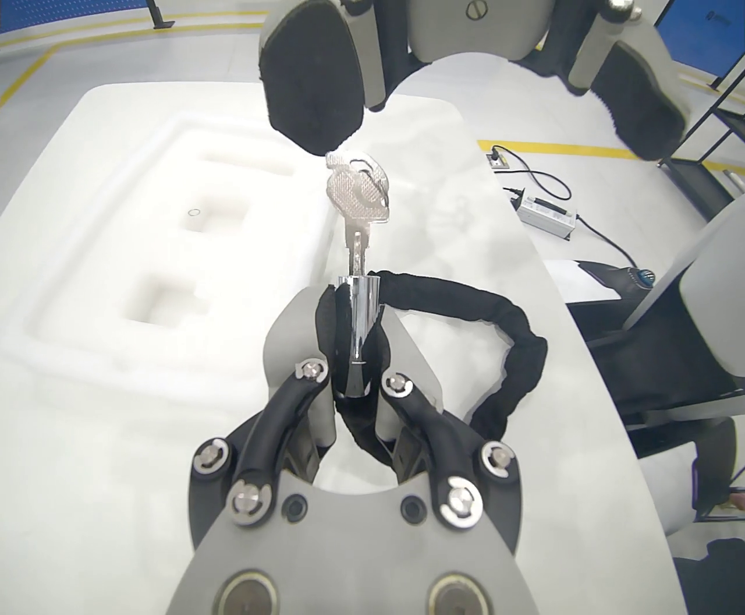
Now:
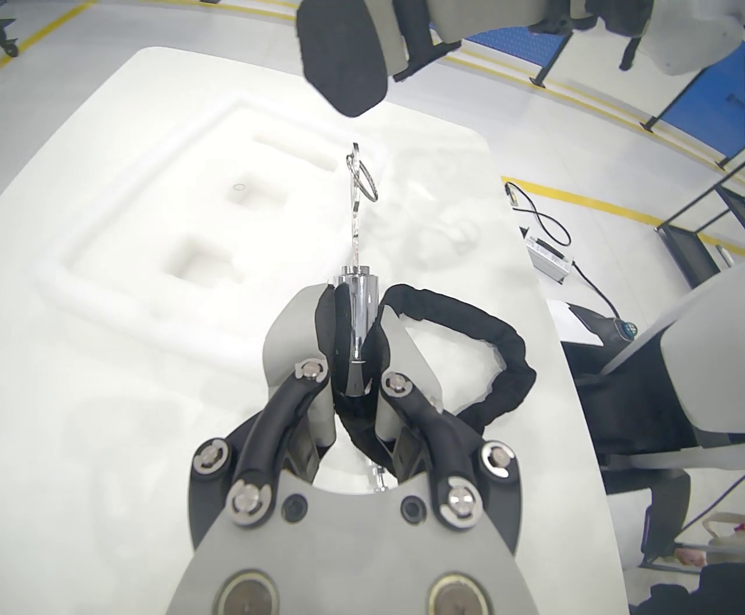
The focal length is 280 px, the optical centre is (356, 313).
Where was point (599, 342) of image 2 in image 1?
[616, 296]
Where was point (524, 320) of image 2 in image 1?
[524, 293]
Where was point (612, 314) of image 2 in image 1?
[627, 263]
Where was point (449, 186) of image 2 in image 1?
[423, 164]
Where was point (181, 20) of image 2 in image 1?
[140, 51]
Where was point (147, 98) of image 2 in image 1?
[99, 140]
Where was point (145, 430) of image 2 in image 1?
[137, 482]
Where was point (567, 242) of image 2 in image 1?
[567, 196]
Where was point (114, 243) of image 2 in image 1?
[75, 297]
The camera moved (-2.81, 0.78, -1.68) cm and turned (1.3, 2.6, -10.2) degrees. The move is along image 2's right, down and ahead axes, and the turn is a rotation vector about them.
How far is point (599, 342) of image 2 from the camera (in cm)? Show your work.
In image 1: (616, 296)
Lens distortion: too large to triangulate
Depth ≈ 64.5 cm
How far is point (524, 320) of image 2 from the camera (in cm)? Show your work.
In image 1: (524, 293)
Lens distortion: small
Without the rotation = (524, 293) rotated by (-1.3, -2.6, 10.2) degrees = (507, 328)
Parallax in x = 507 - 524 = -17 px
Pixels from centre = 507 - 356 = 151 px
Depth = (focal length * move right - pixels from centre * move ahead) / parallax = (280 * (-2.81) - 151 * (-1.68)) / (-17) = (-786.8 - (-253.68)) / (-17) = -533.12 / (-17) = 31.4 cm
